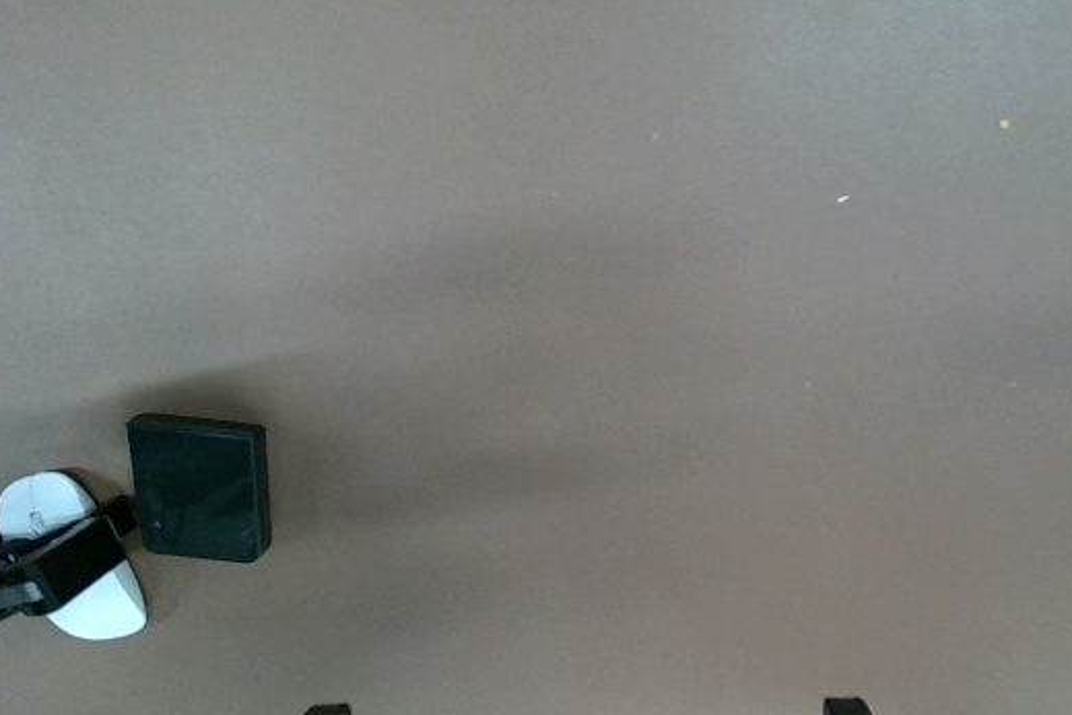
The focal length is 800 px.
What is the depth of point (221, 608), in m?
0.498
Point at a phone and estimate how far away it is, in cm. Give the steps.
Pixel: (201, 487)
Edge pixels: (135, 489), (266, 489)
Span in the image = 266 - 135 = 131 px
True span ≈ 7.6 cm
Distance from the camera = focal length · true span / span in the image = 800 · 7.6 / 131 = 46.4 cm
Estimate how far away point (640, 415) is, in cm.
44.3
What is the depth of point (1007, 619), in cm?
47.5
